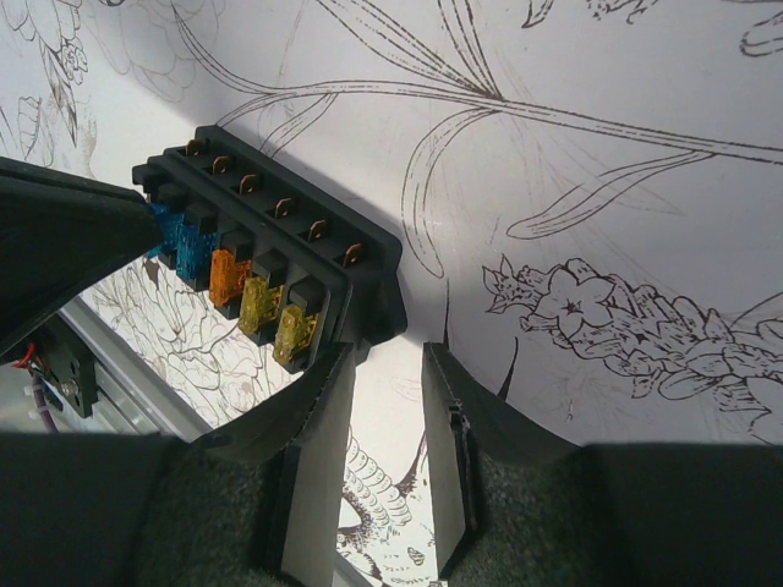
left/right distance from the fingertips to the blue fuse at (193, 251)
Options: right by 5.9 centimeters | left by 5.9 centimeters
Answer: left by 5.9 centimeters
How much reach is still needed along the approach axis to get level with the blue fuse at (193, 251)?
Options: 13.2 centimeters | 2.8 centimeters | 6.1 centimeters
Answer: 2.8 centimeters
